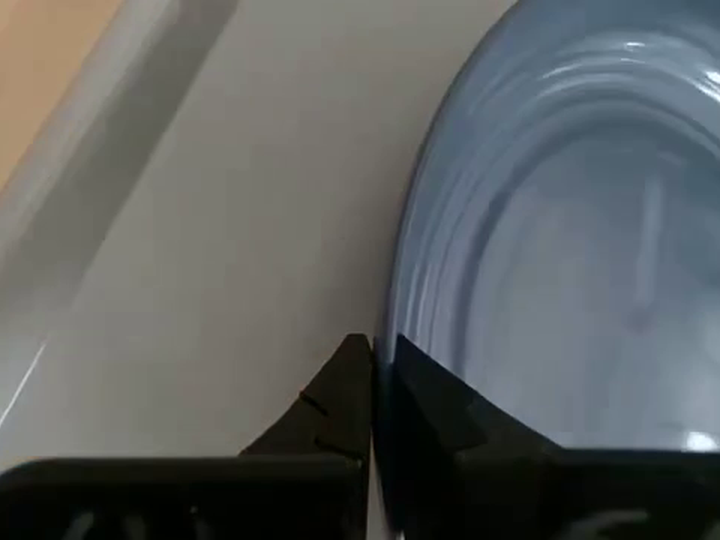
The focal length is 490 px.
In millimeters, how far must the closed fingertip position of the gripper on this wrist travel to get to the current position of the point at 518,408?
51

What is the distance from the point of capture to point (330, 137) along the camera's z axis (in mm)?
154

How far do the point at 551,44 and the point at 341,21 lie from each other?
0.221ft

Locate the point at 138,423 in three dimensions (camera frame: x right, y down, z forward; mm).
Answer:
(-59, 41, 124)

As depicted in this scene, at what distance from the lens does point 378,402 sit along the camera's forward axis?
0.09 meters

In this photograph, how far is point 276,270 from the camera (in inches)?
5.60

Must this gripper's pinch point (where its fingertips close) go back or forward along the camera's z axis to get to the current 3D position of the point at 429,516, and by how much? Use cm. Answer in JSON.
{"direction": "back", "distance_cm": 4.2}

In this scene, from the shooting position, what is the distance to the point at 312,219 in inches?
5.82

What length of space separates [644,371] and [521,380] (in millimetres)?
46

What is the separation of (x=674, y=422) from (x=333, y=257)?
0.12 m

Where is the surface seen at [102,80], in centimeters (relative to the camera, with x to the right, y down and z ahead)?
(-6.9, -5.1, 12.5)

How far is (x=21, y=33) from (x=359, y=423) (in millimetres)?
146

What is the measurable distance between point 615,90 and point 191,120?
12.9cm

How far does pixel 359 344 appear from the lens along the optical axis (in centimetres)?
9.9

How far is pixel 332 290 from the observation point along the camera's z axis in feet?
0.48

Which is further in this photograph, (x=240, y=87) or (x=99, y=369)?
(x=240, y=87)

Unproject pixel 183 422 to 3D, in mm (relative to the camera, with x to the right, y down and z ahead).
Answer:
(-48, 41, 128)

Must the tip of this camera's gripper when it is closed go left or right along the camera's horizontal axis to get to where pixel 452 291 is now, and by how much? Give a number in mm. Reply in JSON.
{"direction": "right", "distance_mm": 20}

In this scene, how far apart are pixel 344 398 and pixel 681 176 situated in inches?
5.85

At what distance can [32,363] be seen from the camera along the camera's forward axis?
0.12m

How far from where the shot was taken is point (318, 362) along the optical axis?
5.57 inches

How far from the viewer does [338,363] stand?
8.7 centimetres

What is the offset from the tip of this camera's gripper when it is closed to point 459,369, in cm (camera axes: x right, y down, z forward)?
(2.2, 0.8, 2.0)

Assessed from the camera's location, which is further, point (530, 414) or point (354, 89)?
point (354, 89)
